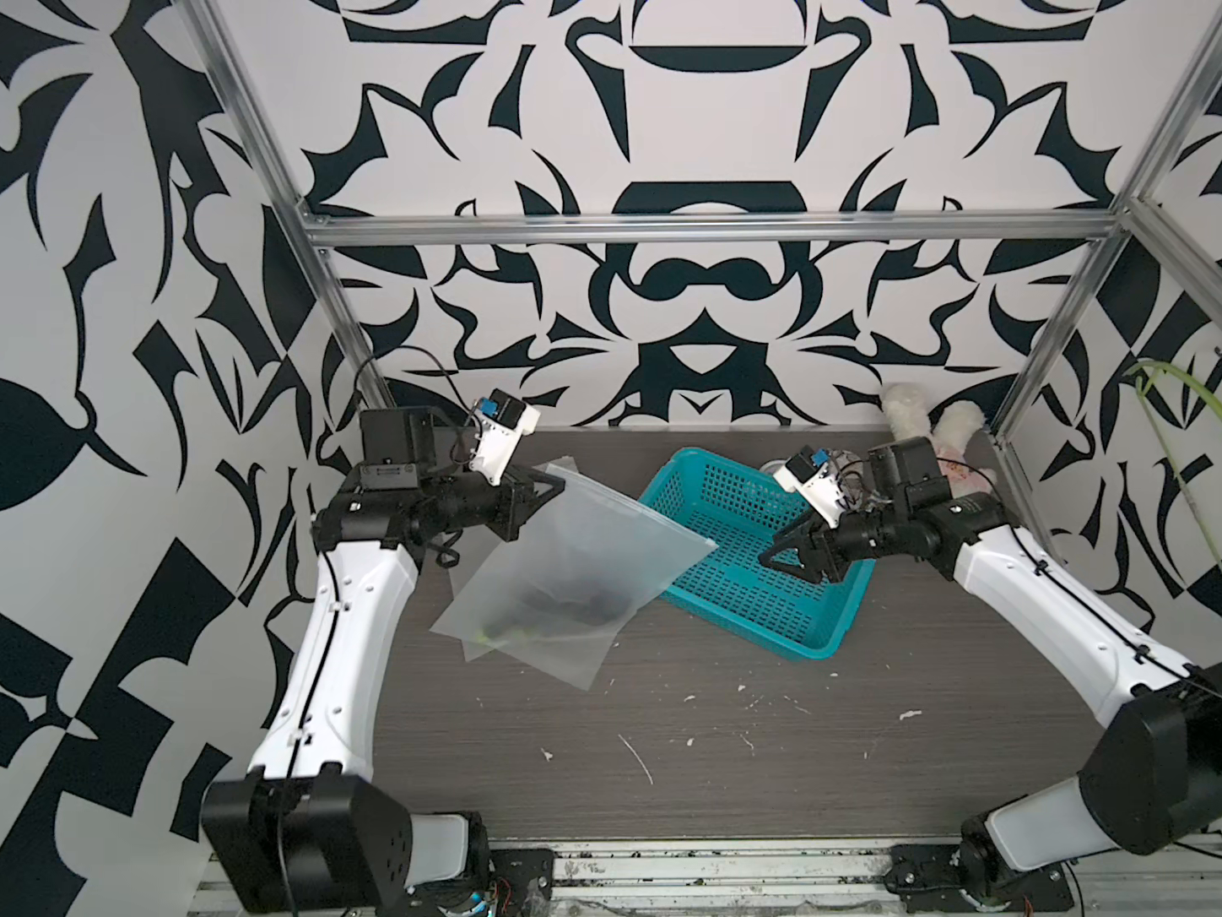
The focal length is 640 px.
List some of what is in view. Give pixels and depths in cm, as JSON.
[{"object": "green tube hoop", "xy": [1157, 367], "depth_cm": 84.8}]
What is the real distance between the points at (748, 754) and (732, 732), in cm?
3.5
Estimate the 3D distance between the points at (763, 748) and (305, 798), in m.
0.59
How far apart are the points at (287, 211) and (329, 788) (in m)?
0.84
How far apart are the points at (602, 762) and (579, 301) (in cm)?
70.5
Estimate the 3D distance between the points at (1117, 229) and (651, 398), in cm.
76.9
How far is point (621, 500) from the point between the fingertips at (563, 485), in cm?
7.5
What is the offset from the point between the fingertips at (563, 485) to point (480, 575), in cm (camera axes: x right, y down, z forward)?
-11.9, 11.5, 7.7
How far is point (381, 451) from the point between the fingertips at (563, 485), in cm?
21.8
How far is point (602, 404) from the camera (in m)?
1.22
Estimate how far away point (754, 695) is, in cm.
90.1
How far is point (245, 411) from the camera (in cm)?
84.0
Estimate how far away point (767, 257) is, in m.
1.01
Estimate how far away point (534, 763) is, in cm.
85.3
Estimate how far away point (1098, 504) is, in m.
1.00
